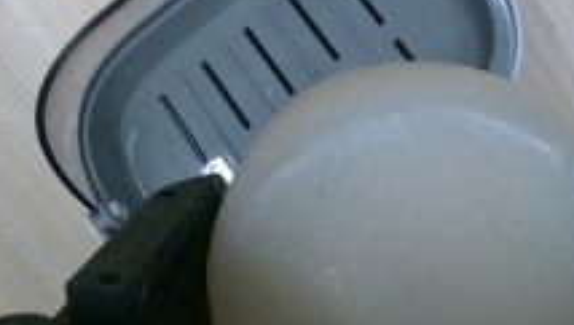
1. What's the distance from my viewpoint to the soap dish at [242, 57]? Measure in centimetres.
18.1 cm
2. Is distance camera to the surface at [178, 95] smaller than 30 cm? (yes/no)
yes
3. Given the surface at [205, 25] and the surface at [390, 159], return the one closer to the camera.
the surface at [390, 159]
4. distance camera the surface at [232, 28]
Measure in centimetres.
18.0 cm
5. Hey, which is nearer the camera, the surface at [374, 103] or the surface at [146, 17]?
the surface at [374, 103]
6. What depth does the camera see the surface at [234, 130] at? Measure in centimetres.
18.4 cm
